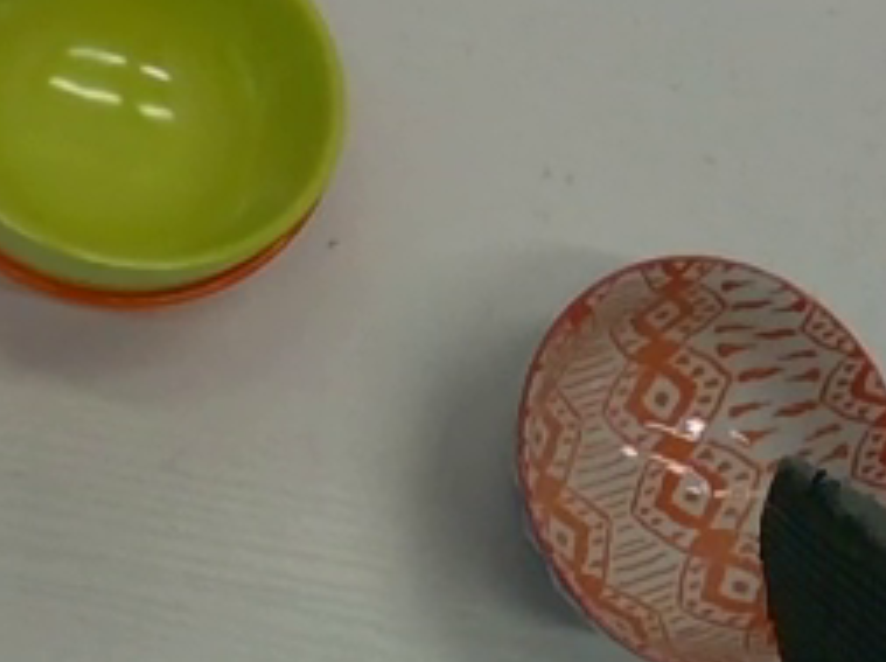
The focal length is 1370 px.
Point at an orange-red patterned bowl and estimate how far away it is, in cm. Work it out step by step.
Location: (691, 373)
Opposite edges: (581, 608), (820, 306)
Size in pixels = √((820 - 581)² + (608 - 306)²) = 385 px
Physical size ≈ 10.9 cm
Distance from the camera = focal length · physical size / size in pixels = 1370 · 10.9 / 385 = 38.8 cm
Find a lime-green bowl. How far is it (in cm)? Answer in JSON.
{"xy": [117, 75], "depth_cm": 37.3}
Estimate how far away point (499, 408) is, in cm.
40.8
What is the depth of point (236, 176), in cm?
37.1
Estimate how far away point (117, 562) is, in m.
0.365
